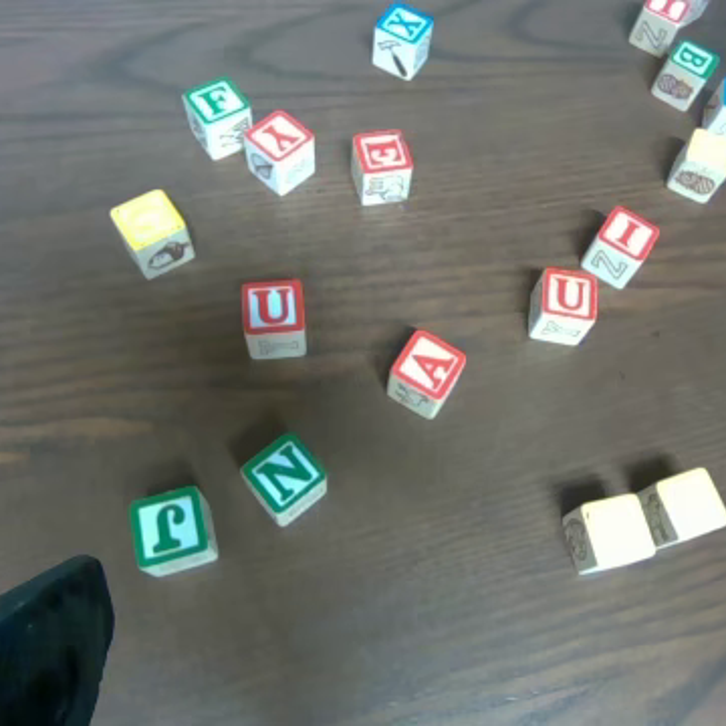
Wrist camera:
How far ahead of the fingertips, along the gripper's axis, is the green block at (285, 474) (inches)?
6.9
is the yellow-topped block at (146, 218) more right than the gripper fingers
No.
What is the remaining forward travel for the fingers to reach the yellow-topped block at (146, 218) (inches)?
10.7
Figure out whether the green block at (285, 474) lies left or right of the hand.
left
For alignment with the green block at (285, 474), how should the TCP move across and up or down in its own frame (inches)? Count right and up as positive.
[-2.5, -4.2]
